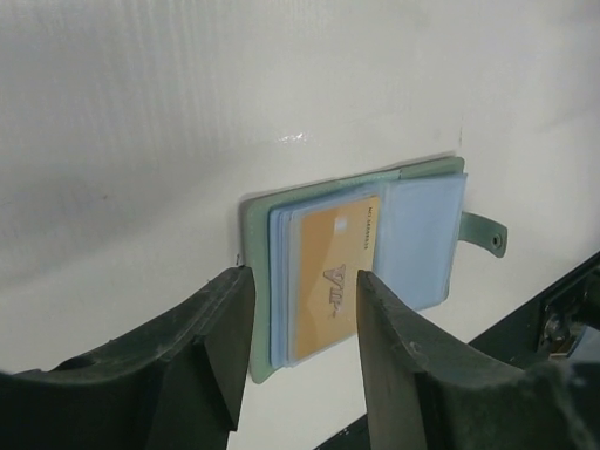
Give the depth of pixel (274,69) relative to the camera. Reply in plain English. Pixel (274,69) lies at roughly 7.7 inches from the camera.
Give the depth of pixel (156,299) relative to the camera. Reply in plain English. Pixel (156,299) lies at roughly 7.9 inches from the camera.
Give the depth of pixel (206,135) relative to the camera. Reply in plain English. Pixel (206,135) lies at roughly 7.4 inches from the camera.
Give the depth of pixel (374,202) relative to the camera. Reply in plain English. Pixel (374,202) lies at roughly 9.7 inches from the camera.
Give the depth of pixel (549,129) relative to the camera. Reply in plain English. Pixel (549,129) lies at roughly 13.9 inches from the camera.
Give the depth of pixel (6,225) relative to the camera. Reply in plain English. Pixel (6,225) lies at roughly 6.2 inches from the camera.
